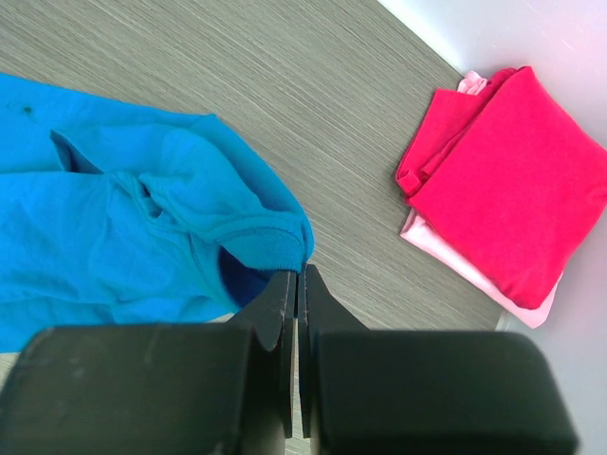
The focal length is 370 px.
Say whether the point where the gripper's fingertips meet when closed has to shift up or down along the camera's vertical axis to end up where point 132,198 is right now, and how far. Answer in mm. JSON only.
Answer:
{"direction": "up", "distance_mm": 38}

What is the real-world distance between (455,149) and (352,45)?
0.539 feet

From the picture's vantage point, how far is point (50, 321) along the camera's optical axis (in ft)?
0.964

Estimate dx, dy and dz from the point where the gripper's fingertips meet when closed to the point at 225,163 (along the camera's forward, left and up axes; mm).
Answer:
(83, 47, 58)

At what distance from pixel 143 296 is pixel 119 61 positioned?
216mm

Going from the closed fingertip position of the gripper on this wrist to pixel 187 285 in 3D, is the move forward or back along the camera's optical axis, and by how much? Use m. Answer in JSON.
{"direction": "forward", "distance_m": 0.122}

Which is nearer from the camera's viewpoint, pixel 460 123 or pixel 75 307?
pixel 75 307

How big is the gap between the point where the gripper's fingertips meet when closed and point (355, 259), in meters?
0.259

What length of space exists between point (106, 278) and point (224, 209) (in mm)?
124

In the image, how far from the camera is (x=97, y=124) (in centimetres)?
31.6

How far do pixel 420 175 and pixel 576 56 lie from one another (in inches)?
8.47

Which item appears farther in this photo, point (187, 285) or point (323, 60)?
point (323, 60)

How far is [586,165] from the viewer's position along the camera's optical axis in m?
0.421

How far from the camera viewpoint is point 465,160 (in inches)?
15.57

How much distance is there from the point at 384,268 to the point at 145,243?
25.3 cm

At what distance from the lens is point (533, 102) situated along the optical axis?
0.416 m

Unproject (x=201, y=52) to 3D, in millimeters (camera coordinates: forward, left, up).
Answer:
(361, 101, 171)

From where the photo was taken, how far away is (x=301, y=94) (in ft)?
1.290

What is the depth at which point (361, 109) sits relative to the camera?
0.416 meters

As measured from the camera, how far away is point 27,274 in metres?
0.277

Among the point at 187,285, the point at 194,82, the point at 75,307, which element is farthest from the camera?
the point at 194,82

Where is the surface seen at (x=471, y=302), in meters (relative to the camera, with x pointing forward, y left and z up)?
(0.449, -0.203, -0.092)

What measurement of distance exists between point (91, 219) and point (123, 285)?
56 millimetres

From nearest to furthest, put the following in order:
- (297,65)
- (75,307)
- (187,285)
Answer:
(187,285)
(75,307)
(297,65)

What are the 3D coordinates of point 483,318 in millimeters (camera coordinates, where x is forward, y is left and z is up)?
(454, -219, -113)

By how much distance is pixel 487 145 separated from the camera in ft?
1.319

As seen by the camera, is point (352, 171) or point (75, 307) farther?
point (352, 171)
